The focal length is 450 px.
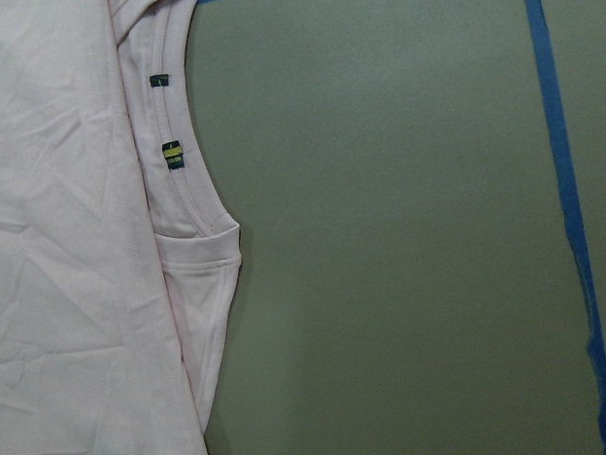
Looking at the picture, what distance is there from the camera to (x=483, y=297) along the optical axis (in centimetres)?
26.3

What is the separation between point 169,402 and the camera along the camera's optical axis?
0.292 metres

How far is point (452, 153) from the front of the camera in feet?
0.874

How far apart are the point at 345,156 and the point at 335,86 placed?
44 mm

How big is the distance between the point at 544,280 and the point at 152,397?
253mm

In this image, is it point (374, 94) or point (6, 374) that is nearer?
point (374, 94)

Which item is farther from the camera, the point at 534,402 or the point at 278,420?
the point at 278,420

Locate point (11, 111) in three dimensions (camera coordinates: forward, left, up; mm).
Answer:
(312, 203, 81)

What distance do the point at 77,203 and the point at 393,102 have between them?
0.218m

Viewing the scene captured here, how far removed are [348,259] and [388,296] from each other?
3.3 centimetres

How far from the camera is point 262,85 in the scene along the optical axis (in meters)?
0.286

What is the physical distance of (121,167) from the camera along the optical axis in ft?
0.972

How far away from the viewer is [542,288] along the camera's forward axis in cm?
25.8

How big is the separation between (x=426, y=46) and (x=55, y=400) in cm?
33.4

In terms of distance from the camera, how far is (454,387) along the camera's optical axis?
0.871 feet

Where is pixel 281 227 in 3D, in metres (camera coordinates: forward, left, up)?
(0.283, 0.014, 0.000)

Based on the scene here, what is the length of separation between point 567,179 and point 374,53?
135mm

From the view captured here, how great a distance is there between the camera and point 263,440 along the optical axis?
0.284m

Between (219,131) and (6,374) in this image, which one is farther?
(6,374)

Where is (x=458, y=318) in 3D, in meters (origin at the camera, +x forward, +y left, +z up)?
(0.265, -0.092, -0.054)

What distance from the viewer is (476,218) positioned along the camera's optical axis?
26.4 centimetres
